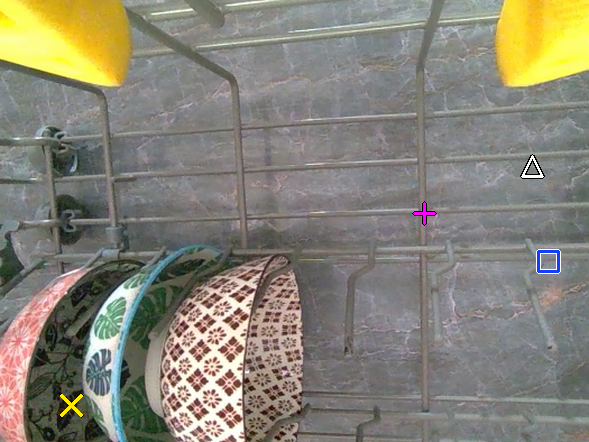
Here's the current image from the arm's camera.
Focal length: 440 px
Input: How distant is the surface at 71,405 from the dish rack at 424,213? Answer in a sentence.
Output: distance from the dish rack at 424,213 to the surface at 71,405 is roughly 23.8 centimeters
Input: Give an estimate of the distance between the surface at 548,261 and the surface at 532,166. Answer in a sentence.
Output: Measured in 3D, the distance from the surface at 548,261 to the surface at 532,166 is 6.2 centimeters.
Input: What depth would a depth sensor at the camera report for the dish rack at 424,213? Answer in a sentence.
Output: As far as I can tell, the dish rack at 424,213 is 25.1 centimeters from the camera.
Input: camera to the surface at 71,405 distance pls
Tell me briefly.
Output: The depth at the surface at 71,405 is 26.4 centimeters.
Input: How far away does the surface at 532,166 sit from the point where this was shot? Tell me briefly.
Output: The surface at 532,166 sits 26.7 centimeters from the camera.
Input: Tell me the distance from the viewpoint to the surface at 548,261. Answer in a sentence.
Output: The estimated depth of the surface at 548,261 from the camera is 27.2 centimeters.
